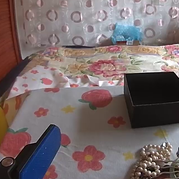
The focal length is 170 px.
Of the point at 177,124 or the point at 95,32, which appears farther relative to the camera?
the point at 95,32

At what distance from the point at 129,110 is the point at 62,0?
1.979 meters

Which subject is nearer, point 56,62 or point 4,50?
point 4,50

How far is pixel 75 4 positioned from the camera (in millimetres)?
1922

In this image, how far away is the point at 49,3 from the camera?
192.9 cm

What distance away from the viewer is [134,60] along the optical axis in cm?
126.6

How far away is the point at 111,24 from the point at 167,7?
29.72 inches

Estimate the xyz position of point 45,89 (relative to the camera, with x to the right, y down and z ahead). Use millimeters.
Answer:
(-126, 1, 481)

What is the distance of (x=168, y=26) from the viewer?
1.942 m

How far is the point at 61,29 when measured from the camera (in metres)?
2.093

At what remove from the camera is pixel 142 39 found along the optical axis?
208.1cm

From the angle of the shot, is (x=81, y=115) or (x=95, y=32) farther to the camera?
(x=95, y=32)

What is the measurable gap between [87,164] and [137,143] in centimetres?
9.6

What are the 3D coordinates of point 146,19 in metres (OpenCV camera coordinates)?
(0.701, -0.894, 1.965)

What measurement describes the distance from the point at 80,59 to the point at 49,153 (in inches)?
50.64

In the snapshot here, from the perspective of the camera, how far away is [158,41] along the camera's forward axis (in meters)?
2.062

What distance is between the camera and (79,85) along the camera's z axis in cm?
100.6
